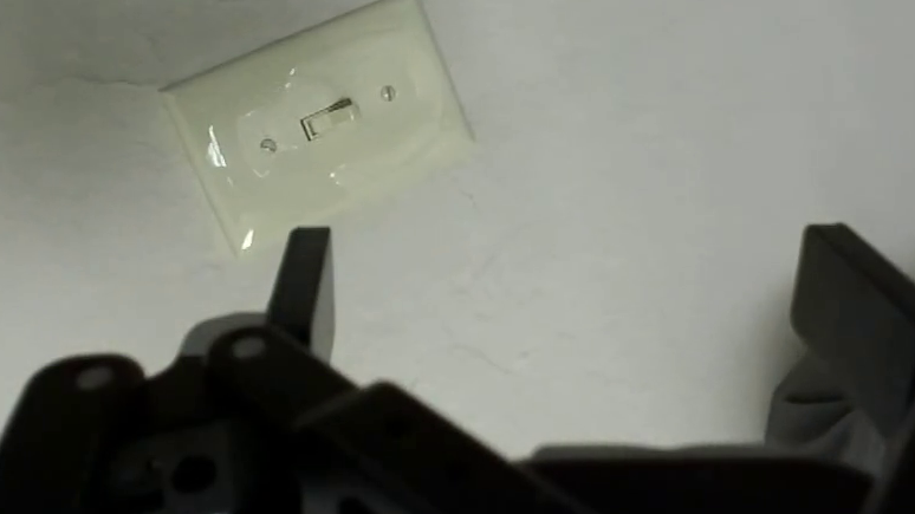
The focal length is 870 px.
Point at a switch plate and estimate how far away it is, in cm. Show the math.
Location: (403, 122)
Endpoints: (198, 176), (445, 69)
Span in pixels = sqrt((445 - 198)**2 + (176 - 69)**2) = 269 px
True span ~ 12.3 cm
Depth = focal length * true span / span in pixels = 870 * 12.3 / 269 = 39.8 cm
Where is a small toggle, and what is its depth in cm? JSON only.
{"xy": [329, 119], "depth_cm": 38.9}
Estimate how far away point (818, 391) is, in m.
0.469
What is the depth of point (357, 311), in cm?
39.8
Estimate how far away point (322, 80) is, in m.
0.388
